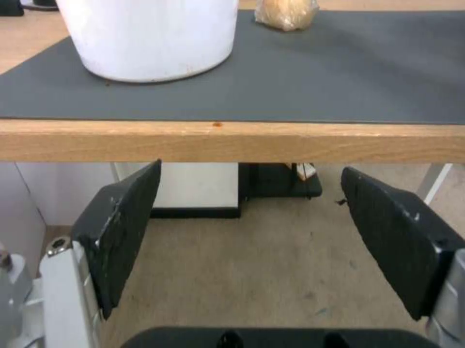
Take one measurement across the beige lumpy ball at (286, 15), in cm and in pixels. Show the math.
Real size ≈ 10.0 cm
Edge pixels: (255, 15), (314, 15)
Size in the image = 314 - 255 = 59 px
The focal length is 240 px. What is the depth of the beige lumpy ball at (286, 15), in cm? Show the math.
Distance = focal length · real size / size in the image = 240 · 10.0 / 59 = 40.7 cm
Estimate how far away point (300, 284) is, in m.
0.945
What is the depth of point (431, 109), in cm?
23.1
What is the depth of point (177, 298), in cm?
91.4
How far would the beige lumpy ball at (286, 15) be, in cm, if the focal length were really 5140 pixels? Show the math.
Distance = focal length · real size / size in the image = 5140 · 10.0 / 59 = 871.2 cm
